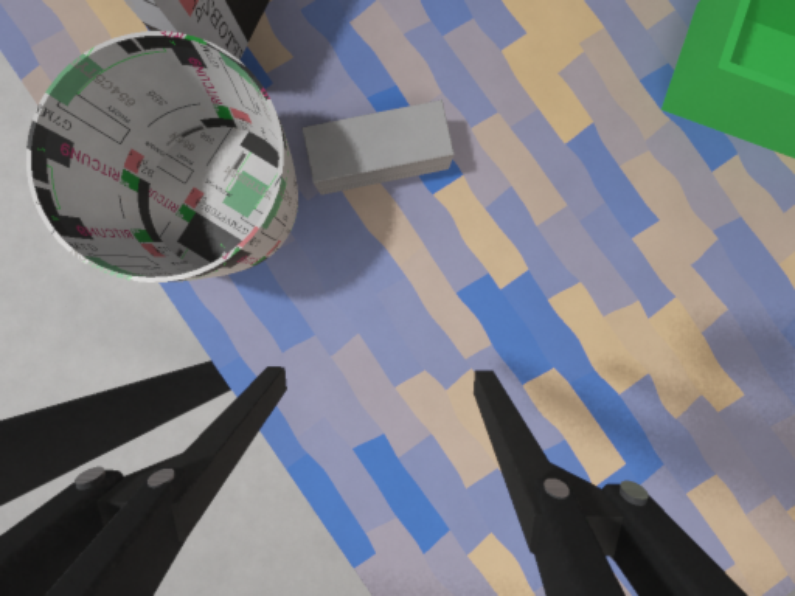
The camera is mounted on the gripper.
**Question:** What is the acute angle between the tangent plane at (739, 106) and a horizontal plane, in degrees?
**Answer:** 90

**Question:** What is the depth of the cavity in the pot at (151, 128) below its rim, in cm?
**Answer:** 7.5

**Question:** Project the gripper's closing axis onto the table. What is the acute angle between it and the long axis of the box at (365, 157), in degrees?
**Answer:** 13

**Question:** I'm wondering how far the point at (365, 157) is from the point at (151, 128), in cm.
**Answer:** 16.4

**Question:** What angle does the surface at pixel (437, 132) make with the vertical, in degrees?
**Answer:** 90

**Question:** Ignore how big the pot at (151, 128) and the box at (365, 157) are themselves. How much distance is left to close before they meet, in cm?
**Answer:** 1.1

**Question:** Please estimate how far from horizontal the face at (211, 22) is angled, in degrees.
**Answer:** 90

